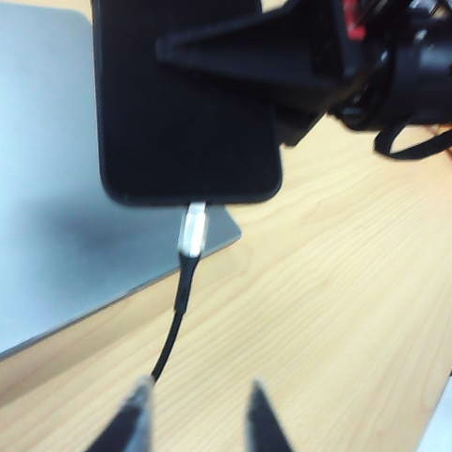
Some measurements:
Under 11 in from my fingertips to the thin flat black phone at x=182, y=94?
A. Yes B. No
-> A. Yes
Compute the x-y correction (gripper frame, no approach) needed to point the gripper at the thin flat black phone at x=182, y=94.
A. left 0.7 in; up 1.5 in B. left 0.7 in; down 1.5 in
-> A. left 0.7 in; up 1.5 in
